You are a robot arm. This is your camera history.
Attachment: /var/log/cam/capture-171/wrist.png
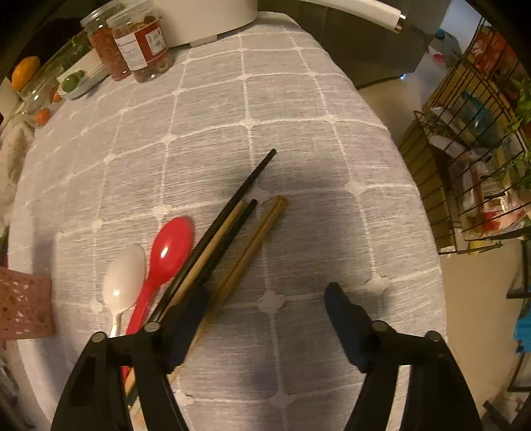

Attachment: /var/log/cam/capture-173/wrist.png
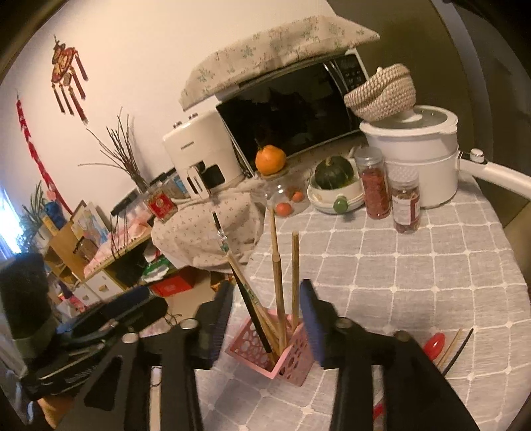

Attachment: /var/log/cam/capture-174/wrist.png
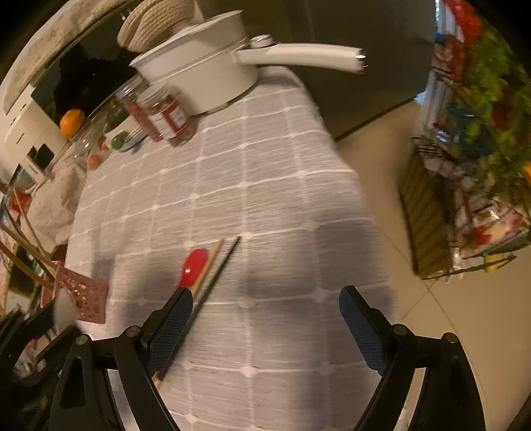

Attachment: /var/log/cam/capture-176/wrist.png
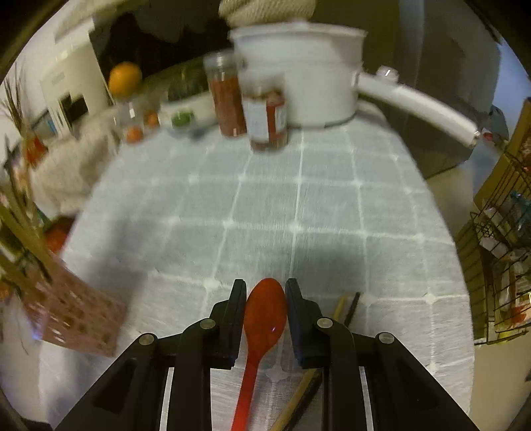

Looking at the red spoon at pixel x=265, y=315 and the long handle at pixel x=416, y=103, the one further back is the long handle.
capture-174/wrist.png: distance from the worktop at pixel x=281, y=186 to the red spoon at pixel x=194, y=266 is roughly 134 mm
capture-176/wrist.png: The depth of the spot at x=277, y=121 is 237 mm.
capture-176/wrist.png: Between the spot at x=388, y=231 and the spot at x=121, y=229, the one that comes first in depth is the spot at x=388, y=231.
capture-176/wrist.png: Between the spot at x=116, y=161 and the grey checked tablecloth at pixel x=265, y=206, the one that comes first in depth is the grey checked tablecloth at pixel x=265, y=206.
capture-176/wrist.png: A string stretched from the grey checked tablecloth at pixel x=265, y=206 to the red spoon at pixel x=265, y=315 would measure 131 mm.
